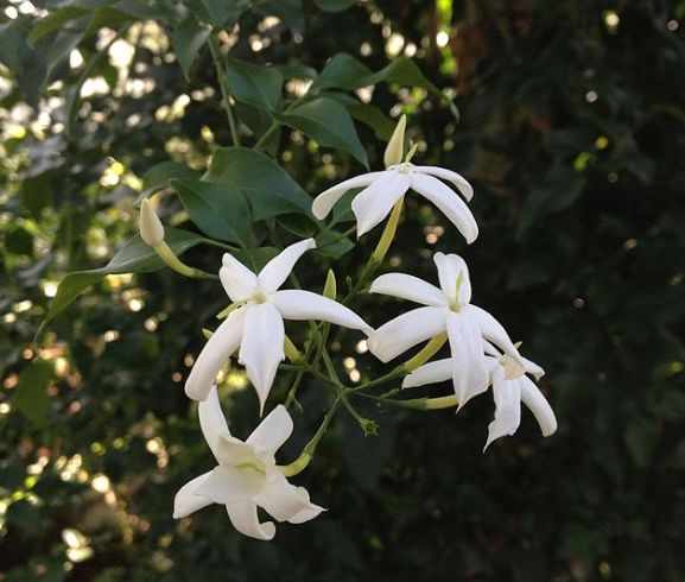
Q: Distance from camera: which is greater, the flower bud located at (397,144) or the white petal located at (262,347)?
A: The flower bud
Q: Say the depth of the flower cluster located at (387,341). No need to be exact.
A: 25 cm
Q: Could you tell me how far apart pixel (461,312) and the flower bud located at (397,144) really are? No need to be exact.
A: 5 cm
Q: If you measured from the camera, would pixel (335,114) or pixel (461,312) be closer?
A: Pixel (461,312)
